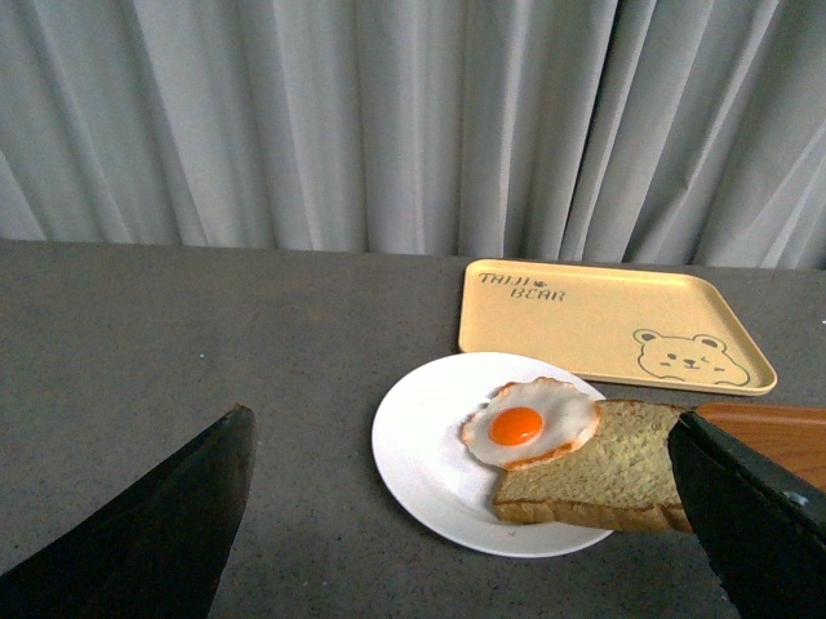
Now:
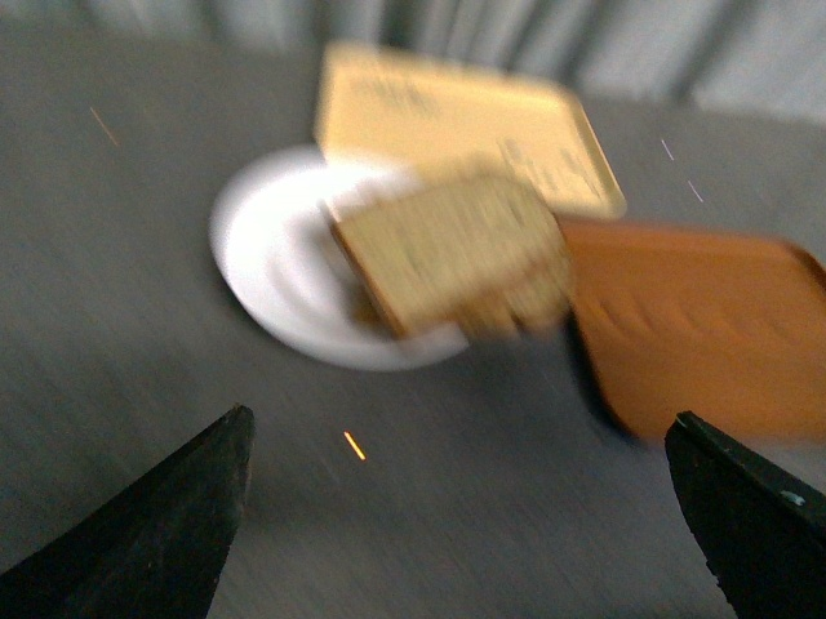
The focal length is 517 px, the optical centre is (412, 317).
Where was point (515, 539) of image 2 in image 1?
out of view
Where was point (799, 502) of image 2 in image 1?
on the gripper
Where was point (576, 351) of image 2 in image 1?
hidden
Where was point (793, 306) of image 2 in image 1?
out of view
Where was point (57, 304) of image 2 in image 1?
hidden
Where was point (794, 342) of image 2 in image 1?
out of view
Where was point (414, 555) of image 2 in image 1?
out of view
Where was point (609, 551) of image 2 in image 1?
out of view
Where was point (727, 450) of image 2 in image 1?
on the gripper
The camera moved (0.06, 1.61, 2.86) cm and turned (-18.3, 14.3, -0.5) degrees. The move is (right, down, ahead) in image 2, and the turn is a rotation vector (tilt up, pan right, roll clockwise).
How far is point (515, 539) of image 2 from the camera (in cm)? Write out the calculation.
Same point in image 1: out of view, so can't triangulate
Depth by eye ~ 29.4 cm
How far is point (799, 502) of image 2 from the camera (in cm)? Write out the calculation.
Same point in image 1: it moves with the camera, so can't triangulate
Depth by eye ~ 7.3 cm
